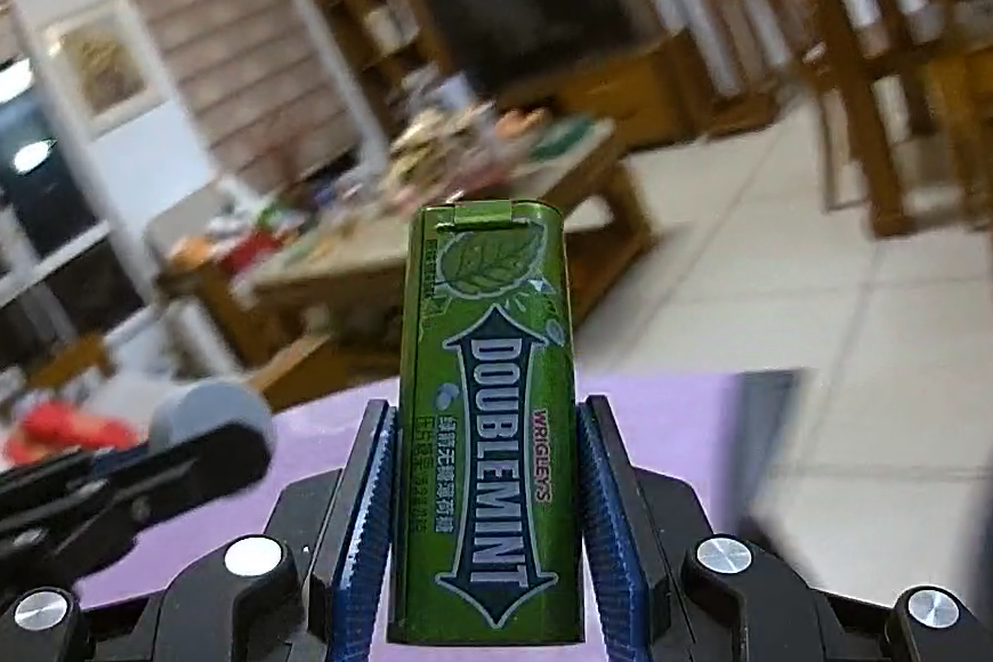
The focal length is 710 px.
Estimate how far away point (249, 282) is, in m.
2.752
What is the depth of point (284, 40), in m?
4.255
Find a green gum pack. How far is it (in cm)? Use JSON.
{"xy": [487, 526], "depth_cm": 11.2}
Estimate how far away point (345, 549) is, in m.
0.092
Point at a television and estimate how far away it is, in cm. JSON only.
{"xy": [526, 10], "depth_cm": 351.9}
